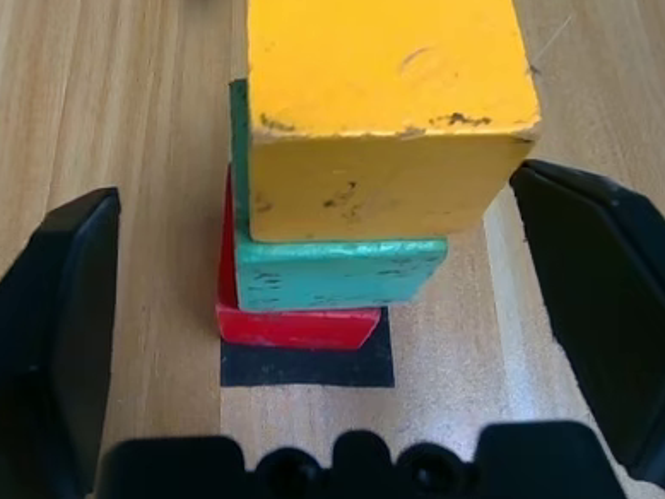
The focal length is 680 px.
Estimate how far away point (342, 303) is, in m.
0.153
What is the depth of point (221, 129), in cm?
22.8
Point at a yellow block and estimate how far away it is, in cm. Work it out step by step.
Location: (395, 115)
Opposite edges: (250, 87), (530, 81)
Span in the image = √((530 - 250)² + (87 - 81)²) = 280 px
Actual span ≈ 3.9 cm
Depth = focal length × actual span / span in the image = 680 × 3.9 / 280 = 9.5 cm
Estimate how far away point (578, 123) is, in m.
0.228
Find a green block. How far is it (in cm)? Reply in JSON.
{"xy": [293, 274], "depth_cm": 13.3}
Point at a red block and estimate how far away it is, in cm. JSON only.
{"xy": [308, 328], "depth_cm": 17.2}
